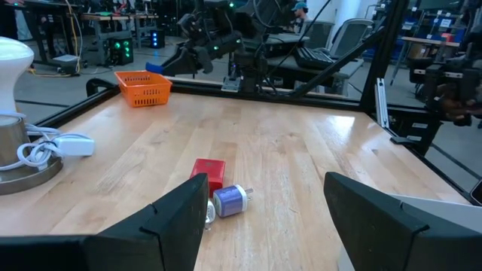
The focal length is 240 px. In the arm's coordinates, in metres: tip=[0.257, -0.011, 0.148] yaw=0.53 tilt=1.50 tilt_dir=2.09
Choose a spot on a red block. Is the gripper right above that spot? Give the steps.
Red block: at (206, 165)
Where the gripper would land: below the image
Offset right in the image ~ -0.051 m
Offset up in the image ~ 0.208 m
Image right, in the arm's axes = (cos(yaw), sin(yaw)) = (cos(0.53), sin(0.53)) = (0.863, 0.506)
Image up, in the arm's axes = (-sin(yaw), cos(yaw)) = (-0.506, 0.863)
Move = offset right * image right + offset up * image up = -0.051 * (0.863, 0.506) + 0.208 * (-0.506, 0.863) = (-0.149, 0.154) m
New position = tip + move = (0.257, -0.011) + (-0.149, 0.154) = (0.108, 0.143) m
Distance to move = sqrt((-0.149)**2 + 0.154**2) = 0.214 m
Lined up (within 0.02 m)? 0.214 >= 0.02, so no
